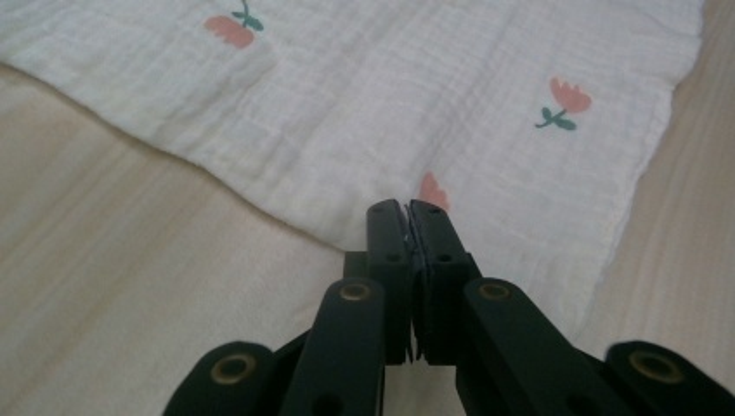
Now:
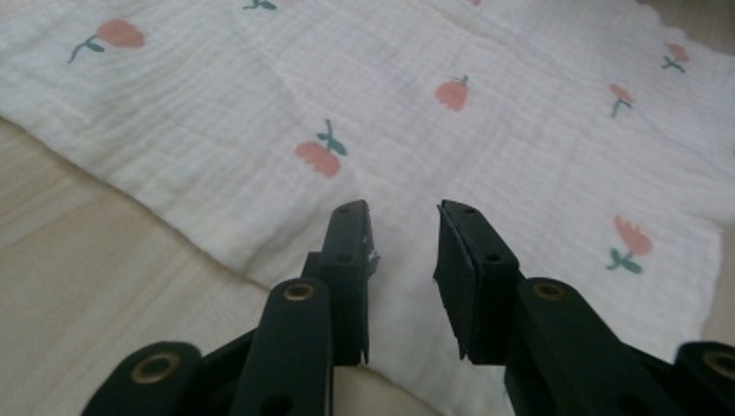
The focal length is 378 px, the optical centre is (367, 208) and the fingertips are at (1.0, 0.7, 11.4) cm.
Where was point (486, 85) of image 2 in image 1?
out of view
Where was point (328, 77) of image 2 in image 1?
out of view
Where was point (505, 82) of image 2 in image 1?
out of view
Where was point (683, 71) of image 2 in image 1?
out of view
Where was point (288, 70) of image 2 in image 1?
out of view
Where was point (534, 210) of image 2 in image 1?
[467, 65]
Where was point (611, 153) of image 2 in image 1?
[553, 16]
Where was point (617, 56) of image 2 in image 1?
out of view
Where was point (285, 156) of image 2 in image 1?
[194, 30]
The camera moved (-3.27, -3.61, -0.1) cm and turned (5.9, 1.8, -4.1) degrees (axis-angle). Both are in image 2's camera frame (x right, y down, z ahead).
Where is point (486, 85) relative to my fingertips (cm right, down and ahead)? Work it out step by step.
Same point in image 1: out of view, so can't triangulate
Estimated depth ≈ 18.3 cm
Right of the camera = (x - centre x) × depth / focal length = (486 - 367) × 18.3 / 378 = 5.8 cm
Down from the camera = (y - centre y) × depth / focal length = (85 - 208) × 18.3 / 378 = -6.0 cm
From the fingertips = (right, down, depth) - fingertips = (5.8, -6.0, 18.3) - (1.0, 0.7, 11.4) = (4.8, -6.7, 6.9) cm
Between the fingers? no
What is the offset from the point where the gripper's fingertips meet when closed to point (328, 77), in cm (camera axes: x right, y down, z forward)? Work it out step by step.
Same point in image 1: out of view, so can't triangulate
Estimated depth ≈ 16.6 cm
Right of the camera = (x - centre x) × depth / focal length = (328 - 367) × 16.6 / 378 = -1.7 cm
Down from the camera = (y - centre y) × depth / focal length = (77 - 208) × 16.6 / 378 = -5.8 cm
From the fingertips = (right, down, depth) - fingertips = (-1.7, -5.8, 16.6) - (1.0, 0.7, 11.4) = (-2.7, -6.5, 5.2) cm
Between the fingers? no
